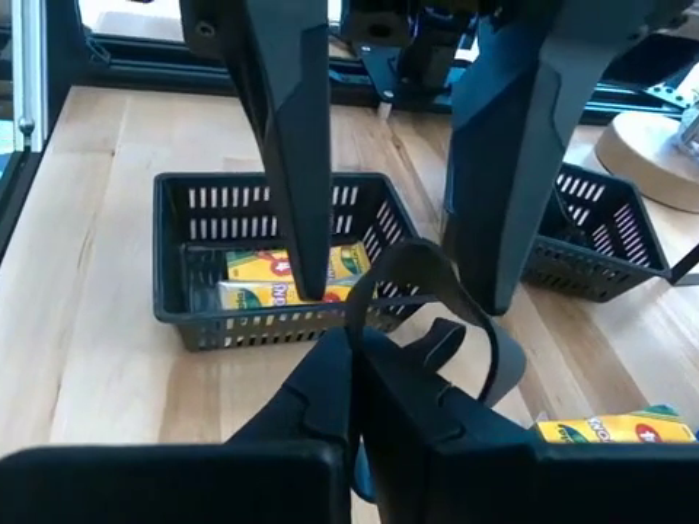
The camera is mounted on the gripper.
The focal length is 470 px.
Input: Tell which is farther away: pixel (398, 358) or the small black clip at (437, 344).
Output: the small black clip at (437, 344)
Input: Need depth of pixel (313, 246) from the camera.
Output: 9.3 cm
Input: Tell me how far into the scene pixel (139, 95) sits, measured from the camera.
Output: 43.5 cm
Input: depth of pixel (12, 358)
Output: 23.9 cm
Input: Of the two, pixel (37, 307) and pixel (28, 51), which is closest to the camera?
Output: pixel (37, 307)
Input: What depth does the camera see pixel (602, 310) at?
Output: 36.7 cm
